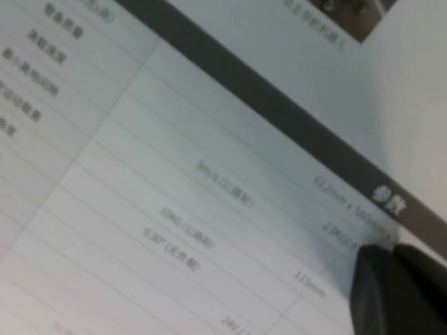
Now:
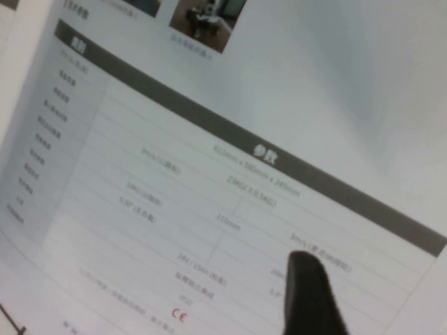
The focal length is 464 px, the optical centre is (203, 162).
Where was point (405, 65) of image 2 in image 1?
out of view
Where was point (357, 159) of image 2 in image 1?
out of view
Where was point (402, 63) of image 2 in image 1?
out of view
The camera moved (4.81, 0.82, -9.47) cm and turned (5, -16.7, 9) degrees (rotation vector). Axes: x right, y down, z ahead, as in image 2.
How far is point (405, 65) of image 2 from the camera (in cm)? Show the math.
In image 1: out of view, so can't triangulate
Estimated depth ~ 16.8 cm
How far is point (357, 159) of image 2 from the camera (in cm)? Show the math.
In image 1: out of view, so can't triangulate
Estimated depth ~ 17.4 cm
